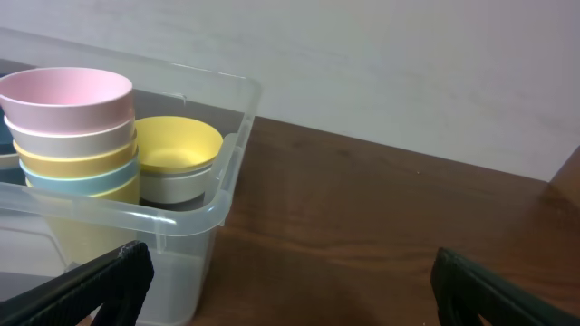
**How far is it from the fingertips to the white bowl at pixel 166,188? (Unit: centimetres)**
Around 24.7 cm.

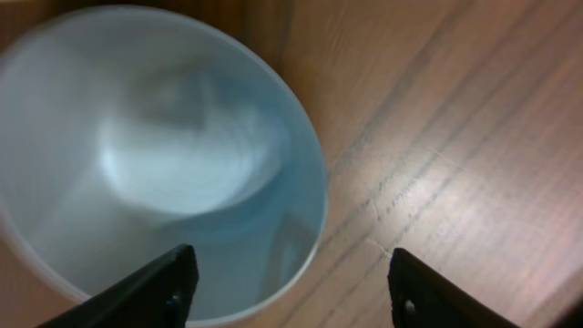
**How far is it from the fingertips to the white bowl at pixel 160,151? (Unit: centimetres)**
Around 8.9 cm.

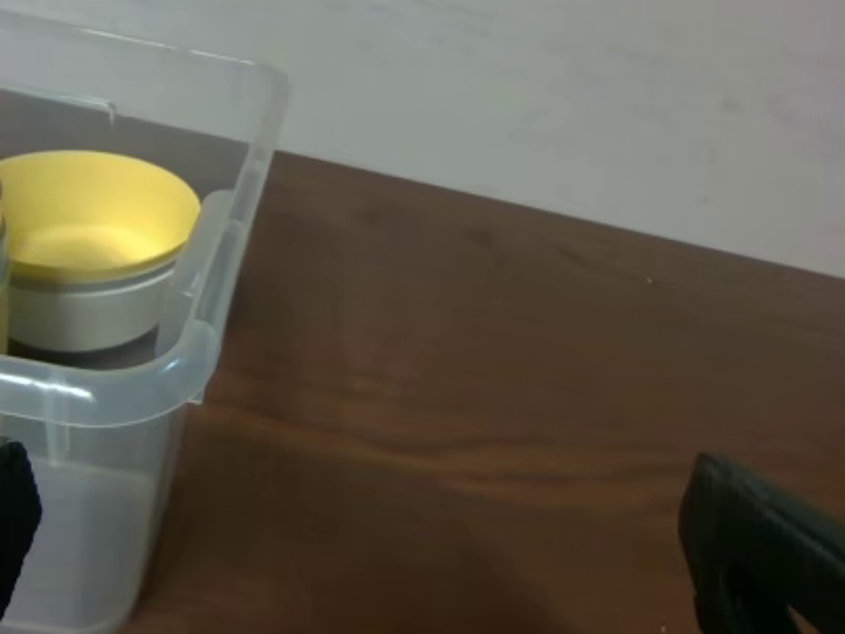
**How far is it from the fingertips to the white bowl at pixel 69,318? (Unit: centimetres)**
Around 24.7 cm.

